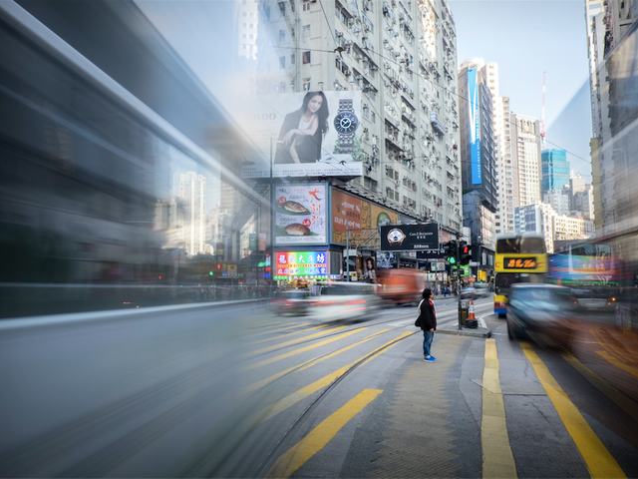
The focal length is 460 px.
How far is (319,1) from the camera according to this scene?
34.1 m

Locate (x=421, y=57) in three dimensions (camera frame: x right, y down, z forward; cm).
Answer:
(1166, -2078, 5293)

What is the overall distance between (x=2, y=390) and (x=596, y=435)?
5.05 metres

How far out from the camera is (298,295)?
15.5 metres

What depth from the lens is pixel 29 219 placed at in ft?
5.42

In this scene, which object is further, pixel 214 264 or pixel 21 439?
pixel 214 264

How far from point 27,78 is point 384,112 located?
41858 millimetres

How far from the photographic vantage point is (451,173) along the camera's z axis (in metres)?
64.3

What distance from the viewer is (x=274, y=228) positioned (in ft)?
16.2

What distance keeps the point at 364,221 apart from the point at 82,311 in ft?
122

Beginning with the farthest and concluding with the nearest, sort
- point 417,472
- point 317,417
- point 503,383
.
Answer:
point 503,383
point 317,417
point 417,472

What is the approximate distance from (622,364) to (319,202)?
89.4ft

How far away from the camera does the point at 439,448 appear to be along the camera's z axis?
4182 millimetres

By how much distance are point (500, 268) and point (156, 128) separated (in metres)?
20.5

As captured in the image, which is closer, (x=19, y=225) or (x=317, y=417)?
(x=19, y=225)

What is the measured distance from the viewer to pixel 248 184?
3.78 meters

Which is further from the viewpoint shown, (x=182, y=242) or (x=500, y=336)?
(x=500, y=336)

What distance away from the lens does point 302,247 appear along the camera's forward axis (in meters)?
33.7

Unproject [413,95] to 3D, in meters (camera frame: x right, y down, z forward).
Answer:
(10.20, -15.62, 50.24)

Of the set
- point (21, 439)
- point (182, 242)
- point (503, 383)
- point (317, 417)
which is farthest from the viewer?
point (503, 383)

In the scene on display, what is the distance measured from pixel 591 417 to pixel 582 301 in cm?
890

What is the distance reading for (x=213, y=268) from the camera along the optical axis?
3096 millimetres

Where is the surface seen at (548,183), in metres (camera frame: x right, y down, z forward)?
(3.92, -0.96, 7.95)
